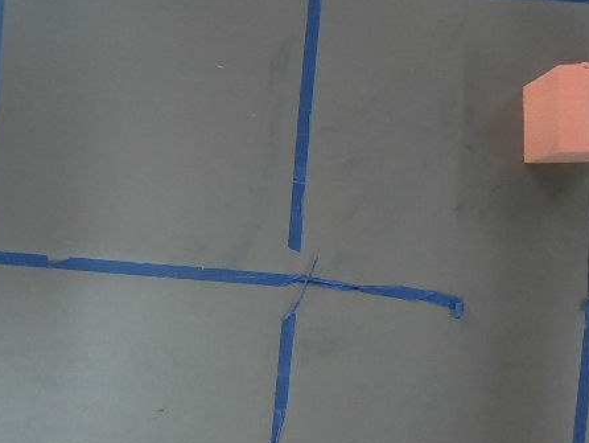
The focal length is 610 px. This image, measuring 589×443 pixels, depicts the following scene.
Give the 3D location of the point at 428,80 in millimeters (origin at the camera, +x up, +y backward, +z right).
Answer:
(109, -480, 103)

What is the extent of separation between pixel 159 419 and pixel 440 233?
0.862 feet

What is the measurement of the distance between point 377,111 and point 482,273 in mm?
150

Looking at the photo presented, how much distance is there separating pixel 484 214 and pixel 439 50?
0.131 meters

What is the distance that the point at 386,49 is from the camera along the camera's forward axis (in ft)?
1.571

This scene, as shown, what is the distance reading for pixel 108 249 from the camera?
1.540ft

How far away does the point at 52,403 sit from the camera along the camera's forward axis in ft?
1.530

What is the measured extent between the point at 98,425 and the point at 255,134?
257 mm

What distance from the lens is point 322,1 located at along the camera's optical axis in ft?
1.567

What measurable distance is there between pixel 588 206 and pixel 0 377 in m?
0.476

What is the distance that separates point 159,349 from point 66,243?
0.108m

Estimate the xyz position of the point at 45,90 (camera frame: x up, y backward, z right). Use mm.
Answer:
(100, -469, -190)

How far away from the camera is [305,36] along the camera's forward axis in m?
0.477

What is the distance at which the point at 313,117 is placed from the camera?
47.6 centimetres

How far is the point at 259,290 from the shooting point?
0.473 meters

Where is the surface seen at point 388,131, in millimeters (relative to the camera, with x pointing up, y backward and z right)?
(69, -478, 73)

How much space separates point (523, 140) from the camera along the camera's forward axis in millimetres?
482

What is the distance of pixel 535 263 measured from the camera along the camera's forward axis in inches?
18.94
